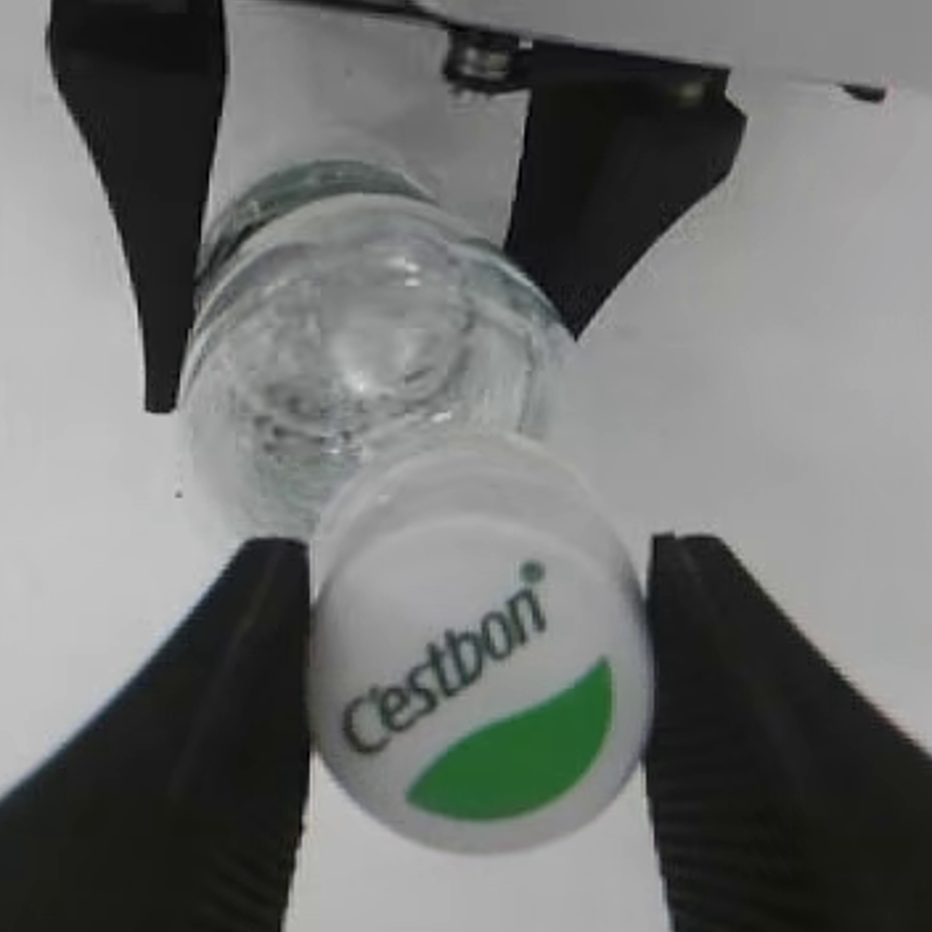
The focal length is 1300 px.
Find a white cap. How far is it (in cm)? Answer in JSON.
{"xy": [477, 681], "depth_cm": 10.5}
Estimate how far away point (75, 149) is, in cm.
26.2
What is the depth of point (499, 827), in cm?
10.7
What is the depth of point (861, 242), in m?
0.302
